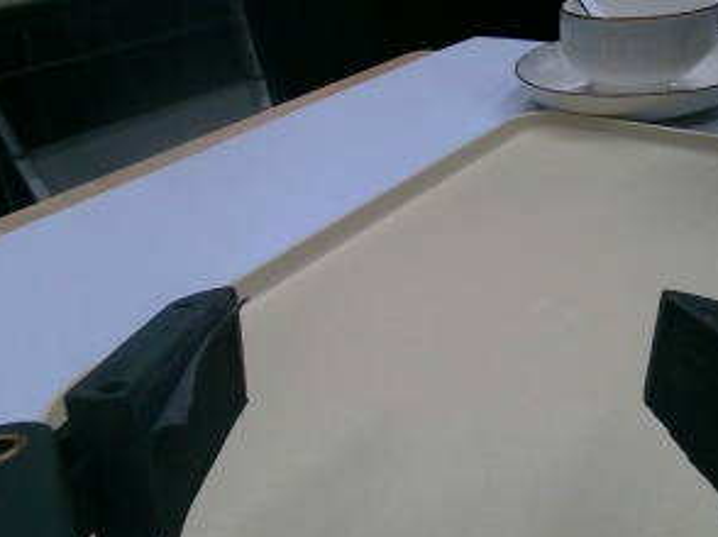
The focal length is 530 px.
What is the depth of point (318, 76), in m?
1.872
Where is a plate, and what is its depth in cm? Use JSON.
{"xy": [575, 96], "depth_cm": 37.1}
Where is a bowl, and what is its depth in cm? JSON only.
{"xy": [636, 42], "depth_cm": 35.5}
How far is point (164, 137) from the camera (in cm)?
163.7
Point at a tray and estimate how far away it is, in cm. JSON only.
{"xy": [448, 455], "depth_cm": 18.7}
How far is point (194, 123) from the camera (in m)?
1.683
